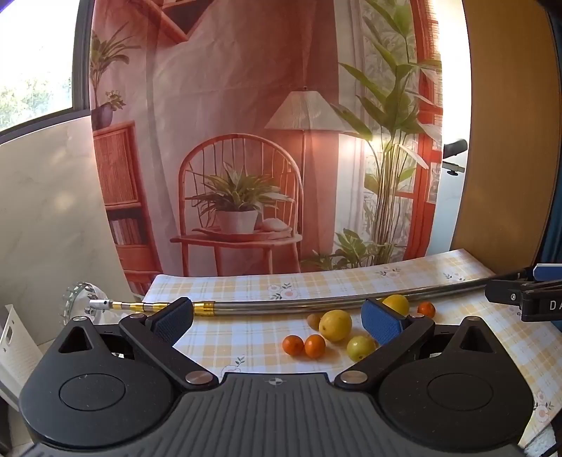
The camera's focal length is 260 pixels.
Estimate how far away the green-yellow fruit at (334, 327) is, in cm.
43.6
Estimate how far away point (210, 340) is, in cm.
44.3
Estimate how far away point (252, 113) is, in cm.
72.1
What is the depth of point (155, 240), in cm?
89.9
